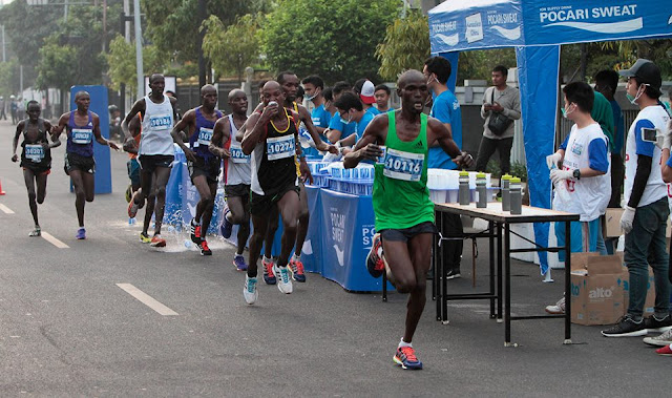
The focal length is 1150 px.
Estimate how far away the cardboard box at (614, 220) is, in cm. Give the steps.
Edge pixels: (613, 208), (613, 237)
Real span ≈ 28.1 cm
Span in pixels = 237 − 208 = 29 px
Depth = focal length × real span / span in pixels = 1150 × 28.1 / 29 = 1114.3 cm
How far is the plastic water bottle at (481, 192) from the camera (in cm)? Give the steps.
Edge pixels: (481, 172), (481, 208)
Real span ≈ 28.5 cm
Span in pixels = 208 − 172 = 36 px
Depth = focal length × real span / span in pixels = 1150 × 28.5 / 36 = 910.4 cm
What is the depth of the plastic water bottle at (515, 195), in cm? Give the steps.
Edge pixels: (515, 176), (515, 214)
Real span ≈ 28.8 cm
Span in pixels = 214 − 176 = 38 px
Depth = focal length × real span / span in pixels = 1150 × 28.8 / 38 = 871.6 cm
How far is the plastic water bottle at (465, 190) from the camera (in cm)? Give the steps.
Edge pixels: (464, 170), (464, 205)
Real span ≈ 28.4 cm
Span in pixels = 205 − 170 = 35 px
Depth = focal length × real span / span in pixels = 1150 × 28.4 / 35 = 933.1 cm
